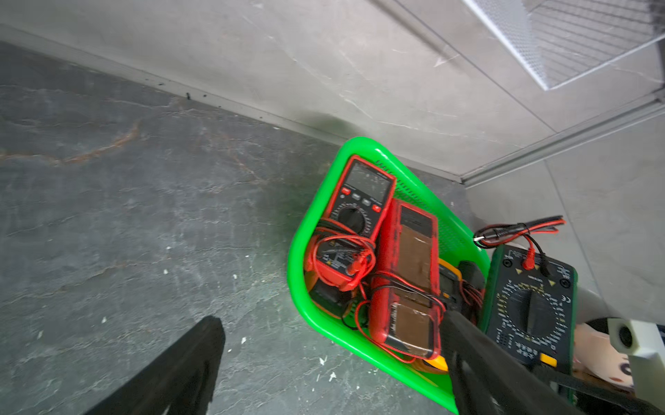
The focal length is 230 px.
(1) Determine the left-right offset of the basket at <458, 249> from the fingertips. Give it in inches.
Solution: 9.8 in right
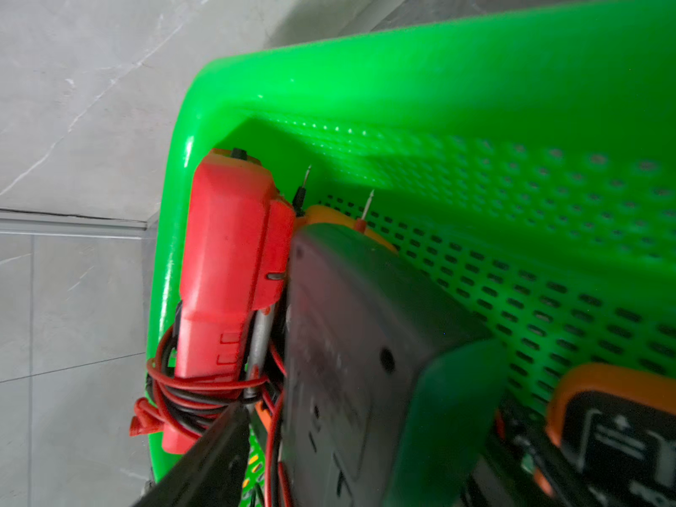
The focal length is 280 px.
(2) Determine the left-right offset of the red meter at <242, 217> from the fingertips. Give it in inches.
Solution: 2.1 in left
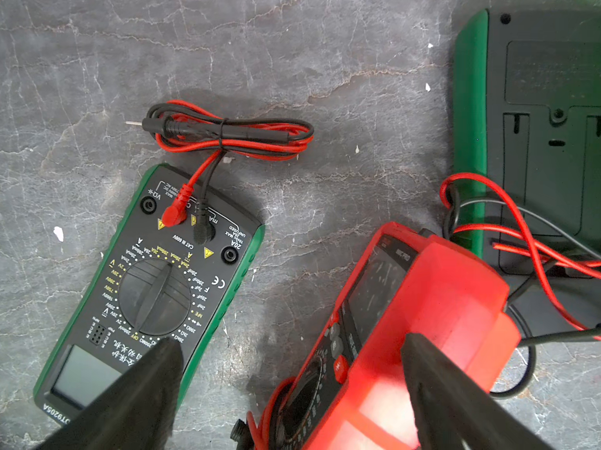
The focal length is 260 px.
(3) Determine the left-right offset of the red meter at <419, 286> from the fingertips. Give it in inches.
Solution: 1.8 in right
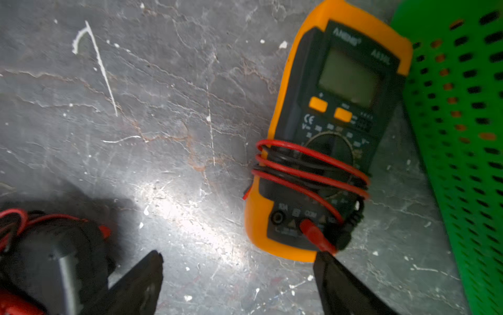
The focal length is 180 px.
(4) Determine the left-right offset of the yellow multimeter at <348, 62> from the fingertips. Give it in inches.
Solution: 2.3 in right
